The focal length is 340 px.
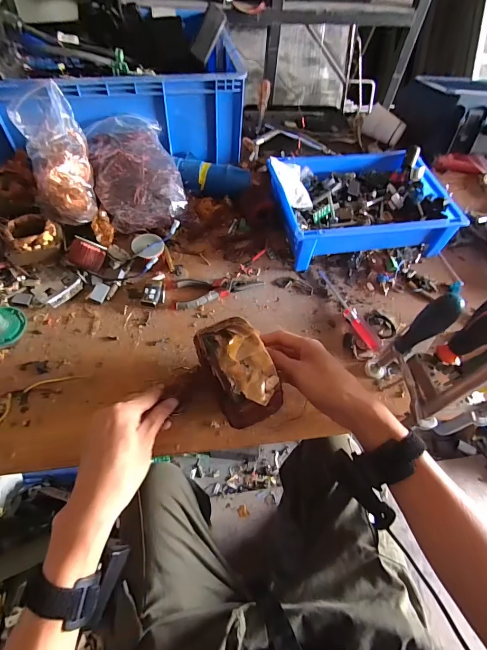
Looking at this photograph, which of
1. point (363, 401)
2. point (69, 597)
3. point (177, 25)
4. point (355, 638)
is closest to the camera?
point (69, 597)

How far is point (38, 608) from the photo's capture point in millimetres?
271

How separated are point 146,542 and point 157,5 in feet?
3.583

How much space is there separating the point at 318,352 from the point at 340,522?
0.341 meters

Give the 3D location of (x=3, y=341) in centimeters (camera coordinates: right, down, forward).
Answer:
(-35.1, 2.4, 50.4)

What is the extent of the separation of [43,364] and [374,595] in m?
0.569

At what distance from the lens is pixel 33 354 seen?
503 millimetres

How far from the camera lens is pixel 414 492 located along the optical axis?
34.4 cm

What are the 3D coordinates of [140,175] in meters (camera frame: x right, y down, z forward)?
(-0.175, -0.255, 0.588)

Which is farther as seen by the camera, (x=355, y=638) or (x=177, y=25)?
(x=177, y=25)

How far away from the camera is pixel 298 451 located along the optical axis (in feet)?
2.299

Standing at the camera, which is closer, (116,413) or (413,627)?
(116,413)

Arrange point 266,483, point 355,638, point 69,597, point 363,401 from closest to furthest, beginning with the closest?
point 69,597, point 363,401, point 355,638, point 266,483

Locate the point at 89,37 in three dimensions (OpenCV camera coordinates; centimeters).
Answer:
(-28.3, -52.7, 63.1)

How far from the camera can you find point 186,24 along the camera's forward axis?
72.5 centimetres

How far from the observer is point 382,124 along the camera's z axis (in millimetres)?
816

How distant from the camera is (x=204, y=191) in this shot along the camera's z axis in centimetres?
66.6

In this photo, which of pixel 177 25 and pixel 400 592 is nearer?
pixel 400 592

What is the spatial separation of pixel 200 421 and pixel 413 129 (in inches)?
33.32

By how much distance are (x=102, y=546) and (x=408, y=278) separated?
23.34 inches

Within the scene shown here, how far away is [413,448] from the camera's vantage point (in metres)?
0.342

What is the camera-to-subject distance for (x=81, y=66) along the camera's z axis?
0.616 m

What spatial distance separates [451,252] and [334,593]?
0.623 metres
